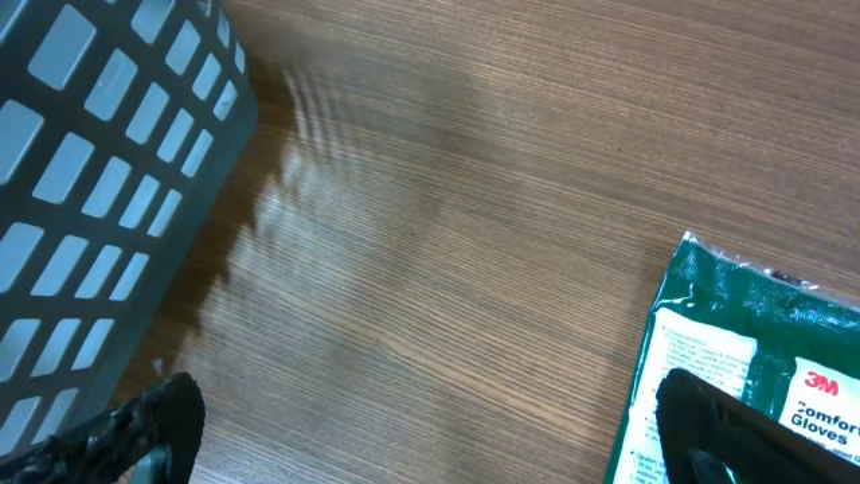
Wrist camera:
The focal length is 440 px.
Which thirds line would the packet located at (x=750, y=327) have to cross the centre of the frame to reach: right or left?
left
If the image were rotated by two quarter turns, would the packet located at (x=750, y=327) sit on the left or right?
left
